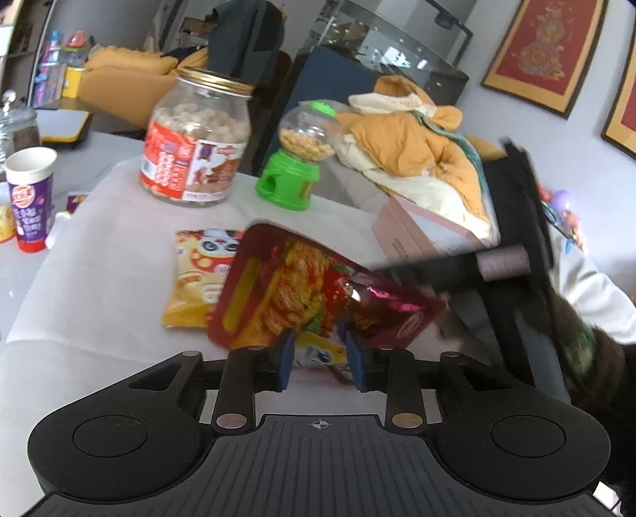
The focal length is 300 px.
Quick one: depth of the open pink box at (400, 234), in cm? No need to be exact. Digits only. 40
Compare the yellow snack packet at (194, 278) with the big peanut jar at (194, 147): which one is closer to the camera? yellow snack packet
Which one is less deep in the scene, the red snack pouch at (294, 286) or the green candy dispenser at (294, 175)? red snack pouch
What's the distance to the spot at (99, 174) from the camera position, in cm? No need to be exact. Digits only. 46
